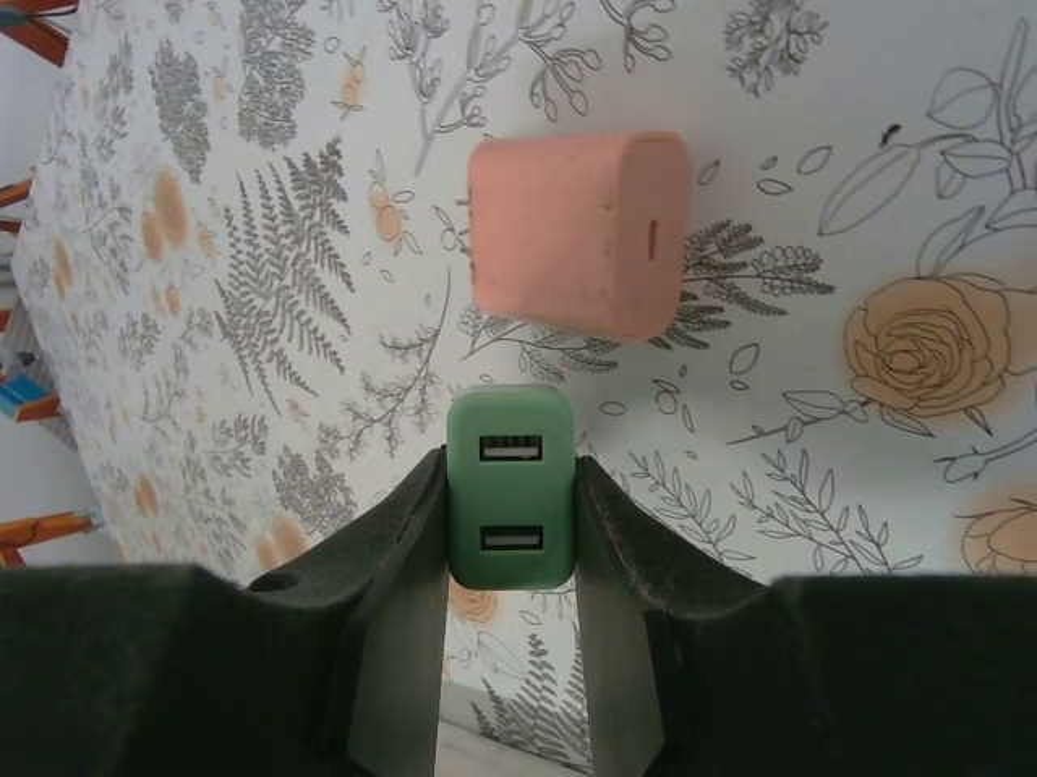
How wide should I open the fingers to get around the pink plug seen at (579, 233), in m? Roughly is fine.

I'd estimate 0.05 meters.

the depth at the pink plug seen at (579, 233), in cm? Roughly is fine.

Somewhere near 13 centimeters.

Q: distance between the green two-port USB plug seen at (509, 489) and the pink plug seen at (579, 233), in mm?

That's roughly 53 millimeters.

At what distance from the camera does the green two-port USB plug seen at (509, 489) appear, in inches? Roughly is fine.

5 inches.

